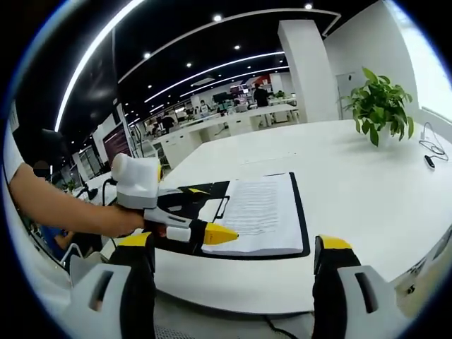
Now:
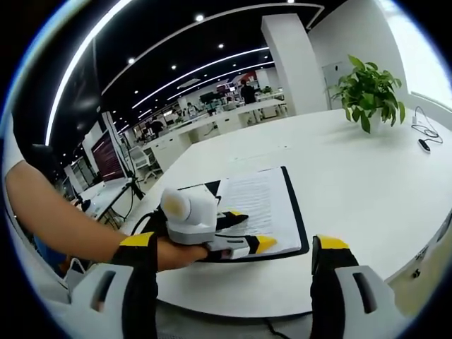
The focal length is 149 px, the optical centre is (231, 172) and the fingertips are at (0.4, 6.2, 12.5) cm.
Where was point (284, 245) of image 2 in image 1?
[287, 246]
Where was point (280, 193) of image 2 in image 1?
[287, 198]
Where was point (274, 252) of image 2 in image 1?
[277, 252]
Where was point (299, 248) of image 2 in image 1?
[300, 250]
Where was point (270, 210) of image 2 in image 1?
[277, 213]
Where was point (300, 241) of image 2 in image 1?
[302, 244]
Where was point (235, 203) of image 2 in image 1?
[243, 203]
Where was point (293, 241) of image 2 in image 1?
[295, 243]
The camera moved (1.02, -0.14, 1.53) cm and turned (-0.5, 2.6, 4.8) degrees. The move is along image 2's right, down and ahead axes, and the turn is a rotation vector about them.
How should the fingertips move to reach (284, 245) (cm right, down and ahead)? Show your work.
In image 1: (287, 246)
Lens distortion: too large to triangulate
Depth by eye ~ 23.6 cm
Right of the camera ~ 9.5 cm
Down from the camera ~ 13.1 cm
Offset = (right, down, depth) - fingertips = (9.5, 13.1, 23.6) - (0.4, 6.2, 12.5) = (9.1, 6.9, 11.1) cm
If I closed now, would that point be between the fingertips? no
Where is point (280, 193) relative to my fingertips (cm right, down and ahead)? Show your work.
In image 1: (287, 198)
Lens distortion: small
Corrected for the turn = (287, 198) rotated by (0.5, -2.6, -4.8) degrees = (281, 192)
Disparity in x = 281 - 280 = 1 px, too small to triangulate
Depth by eye ~ 36.4 cm
Right of the camera ~ 12.4 cm
Down from the camera ~ 5.3 cm
Offset = (right, down, depth) - fingertips = (12.4, 5.3, 36.4) - (0.4, 6.2, 12.5) = (12.0, -0.9, 23.9) cm
If I closed now, would that point be between the fingertips? no
